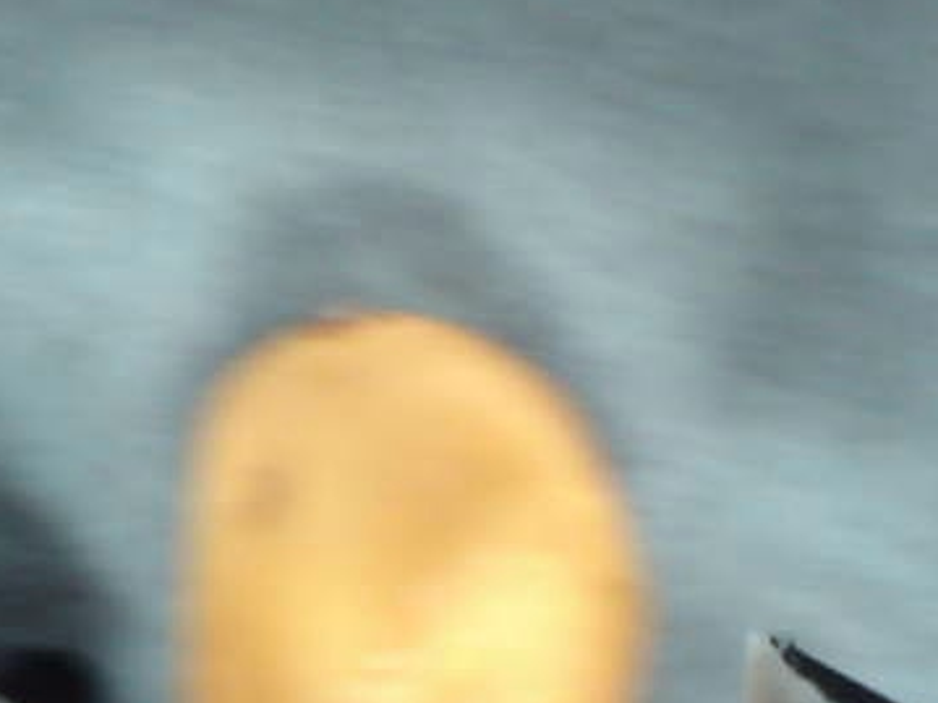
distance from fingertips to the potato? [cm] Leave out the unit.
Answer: 1.1
